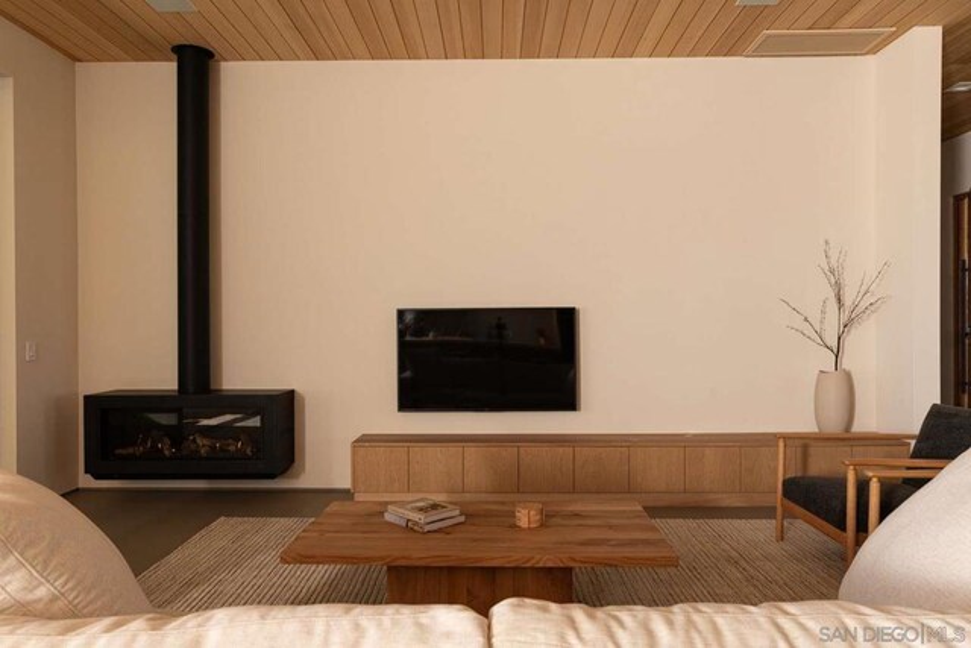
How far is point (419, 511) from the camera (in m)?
2.941
